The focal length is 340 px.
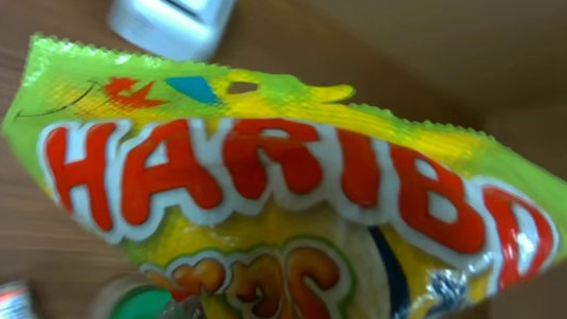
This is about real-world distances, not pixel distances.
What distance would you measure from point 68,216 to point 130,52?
0.18 meters

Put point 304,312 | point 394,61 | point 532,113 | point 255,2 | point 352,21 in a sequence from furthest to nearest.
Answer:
point 532,113 → point 394,61 → point 352,21 → point 255,2 → point 304,312

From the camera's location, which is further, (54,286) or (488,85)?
(488,85)

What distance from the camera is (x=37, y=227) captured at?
29.5cm

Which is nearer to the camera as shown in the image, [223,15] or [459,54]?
[223,15]

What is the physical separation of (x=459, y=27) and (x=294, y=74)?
0.914 ft

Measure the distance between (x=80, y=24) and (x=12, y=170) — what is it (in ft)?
0.52

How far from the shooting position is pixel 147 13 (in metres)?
0.33

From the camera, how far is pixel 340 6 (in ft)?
1.77

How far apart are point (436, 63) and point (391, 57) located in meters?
0.08

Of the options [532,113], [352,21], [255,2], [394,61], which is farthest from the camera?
[532,113]

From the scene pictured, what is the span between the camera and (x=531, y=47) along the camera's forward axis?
0.58 meters

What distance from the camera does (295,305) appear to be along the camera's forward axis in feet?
0.20

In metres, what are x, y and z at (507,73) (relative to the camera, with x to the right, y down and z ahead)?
(0.421, -0.161, 0.659)

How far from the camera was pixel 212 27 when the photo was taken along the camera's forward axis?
361 mm

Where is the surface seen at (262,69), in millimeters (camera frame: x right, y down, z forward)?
(-28, -122, 470)

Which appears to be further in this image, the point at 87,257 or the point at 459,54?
the point at 459,54

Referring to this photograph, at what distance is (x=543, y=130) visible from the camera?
0.76 meters

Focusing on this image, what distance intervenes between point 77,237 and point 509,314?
83.0 cm

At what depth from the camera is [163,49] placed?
0.37 meters

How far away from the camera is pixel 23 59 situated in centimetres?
31.0

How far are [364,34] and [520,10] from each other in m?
0.22

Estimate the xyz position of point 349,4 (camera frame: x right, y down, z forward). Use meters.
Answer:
(0.101, -0.236, 0.533)
